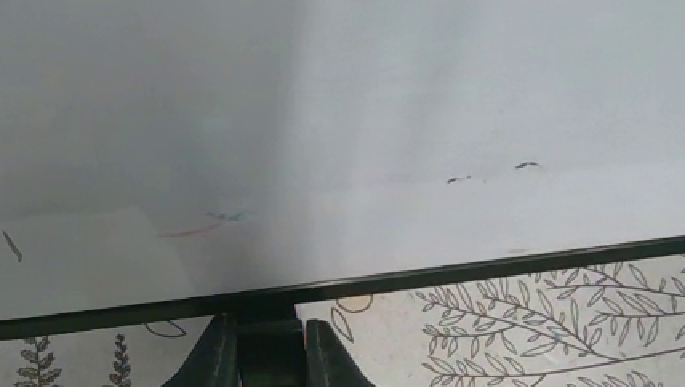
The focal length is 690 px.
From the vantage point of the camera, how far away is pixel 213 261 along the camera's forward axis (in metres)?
0.125

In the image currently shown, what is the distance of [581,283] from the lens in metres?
0.179

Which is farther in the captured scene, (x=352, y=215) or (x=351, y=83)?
(x=352, y=215)

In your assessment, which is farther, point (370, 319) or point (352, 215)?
point (370, 319)

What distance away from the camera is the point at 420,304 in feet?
0.557

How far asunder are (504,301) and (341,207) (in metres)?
0.071

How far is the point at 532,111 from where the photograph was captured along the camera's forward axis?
11.5 cm

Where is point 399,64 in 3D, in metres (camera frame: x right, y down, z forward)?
(0.008, -0.018, 0.102)

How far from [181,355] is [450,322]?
6.6 cm

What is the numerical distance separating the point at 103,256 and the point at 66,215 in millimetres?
12

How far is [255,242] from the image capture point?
0.123 meters

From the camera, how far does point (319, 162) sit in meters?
0.112

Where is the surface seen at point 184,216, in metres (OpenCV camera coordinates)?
(-0.027, 0.004, 0.115)

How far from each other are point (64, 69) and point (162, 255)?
0.042m

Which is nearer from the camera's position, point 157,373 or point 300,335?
point 300,335

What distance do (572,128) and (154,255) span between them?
0.247 feet

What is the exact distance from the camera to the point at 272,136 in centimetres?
10.6

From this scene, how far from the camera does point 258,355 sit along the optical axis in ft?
0.432

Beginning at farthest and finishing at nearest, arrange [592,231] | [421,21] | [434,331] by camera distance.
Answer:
[434,331] > [592,231] > [421,21]

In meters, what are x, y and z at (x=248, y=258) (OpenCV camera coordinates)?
(-0.018, 0.012, 0.127)

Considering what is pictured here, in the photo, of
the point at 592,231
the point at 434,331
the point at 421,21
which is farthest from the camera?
the point at 434,331

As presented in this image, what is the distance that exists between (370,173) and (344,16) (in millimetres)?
31

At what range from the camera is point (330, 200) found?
0.392 feet
